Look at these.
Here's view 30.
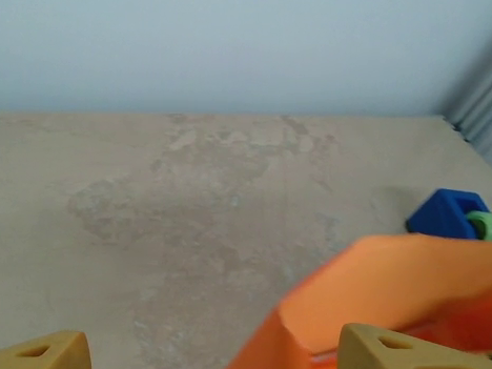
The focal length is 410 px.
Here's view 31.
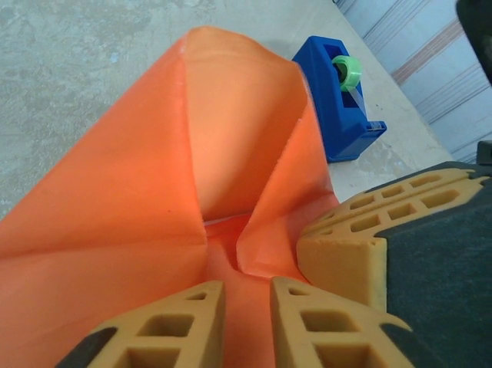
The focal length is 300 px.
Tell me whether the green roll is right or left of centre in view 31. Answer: right
